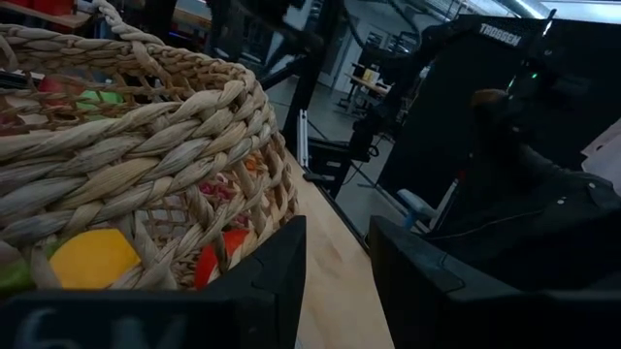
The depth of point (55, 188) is 9.1 cm.
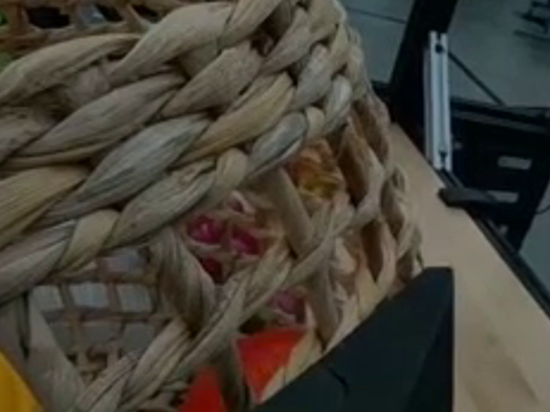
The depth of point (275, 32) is 15.6 cm.
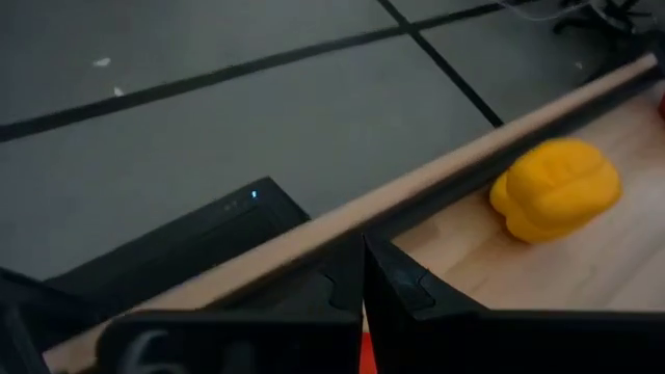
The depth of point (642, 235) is 30.6 cm.
